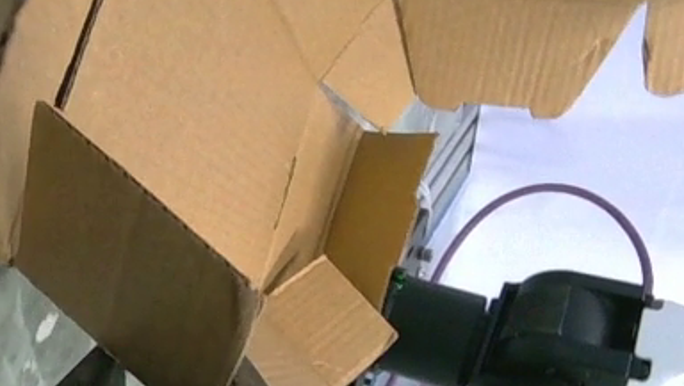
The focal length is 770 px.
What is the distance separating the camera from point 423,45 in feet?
1.017

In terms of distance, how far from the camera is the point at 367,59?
0.998 feet

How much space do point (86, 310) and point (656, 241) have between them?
2.215 feet

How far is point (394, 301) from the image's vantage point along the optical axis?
47.1 centimetres

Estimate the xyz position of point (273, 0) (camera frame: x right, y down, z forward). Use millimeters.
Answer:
(-21, -57, 234)

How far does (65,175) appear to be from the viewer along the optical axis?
122 millimetres

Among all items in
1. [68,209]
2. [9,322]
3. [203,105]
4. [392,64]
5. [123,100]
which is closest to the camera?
[68,209]

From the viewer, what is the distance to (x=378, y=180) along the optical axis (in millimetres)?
340

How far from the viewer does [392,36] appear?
1.012 ft

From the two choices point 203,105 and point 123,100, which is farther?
point 203,105

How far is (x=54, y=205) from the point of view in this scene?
4.90 inches

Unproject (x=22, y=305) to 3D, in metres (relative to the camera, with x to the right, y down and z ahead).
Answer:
(-0.072, 0.025, 0.164)

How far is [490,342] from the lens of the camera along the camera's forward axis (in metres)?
0.456

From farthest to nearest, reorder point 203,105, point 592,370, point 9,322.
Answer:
point 592,370 → point 203,105 → point 9,322

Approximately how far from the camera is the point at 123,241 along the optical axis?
0.120 m

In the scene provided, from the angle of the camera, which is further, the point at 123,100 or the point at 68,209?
the point at 123,100

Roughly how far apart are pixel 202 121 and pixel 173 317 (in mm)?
111

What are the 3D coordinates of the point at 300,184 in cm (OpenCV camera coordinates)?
(-1.7, -0.3, 30.0)

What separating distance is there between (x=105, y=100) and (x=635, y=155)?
0.603m

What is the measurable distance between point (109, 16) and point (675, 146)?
607 millimetres

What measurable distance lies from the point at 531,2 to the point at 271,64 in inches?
3.70

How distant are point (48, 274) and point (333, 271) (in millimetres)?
202

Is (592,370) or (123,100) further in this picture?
(592,370)
